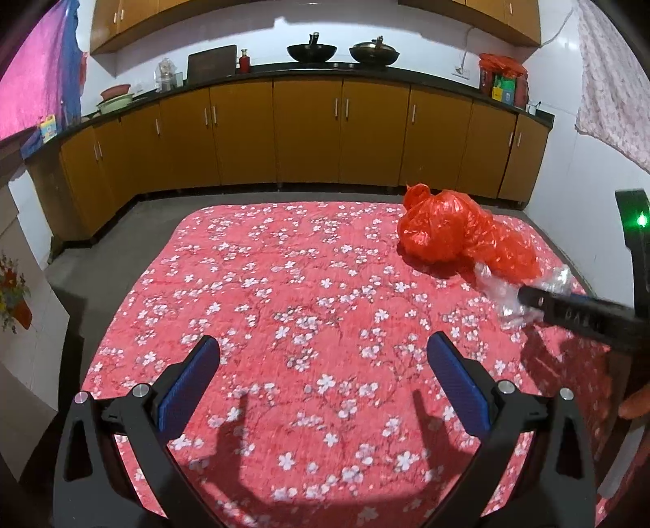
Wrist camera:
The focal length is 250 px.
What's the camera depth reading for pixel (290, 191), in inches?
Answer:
60.0 in
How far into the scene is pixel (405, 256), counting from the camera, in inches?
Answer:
9.6 in
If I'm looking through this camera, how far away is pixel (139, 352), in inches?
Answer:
5.7 in
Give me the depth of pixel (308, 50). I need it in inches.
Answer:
41.4 in
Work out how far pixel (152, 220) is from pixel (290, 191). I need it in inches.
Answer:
36.0 in
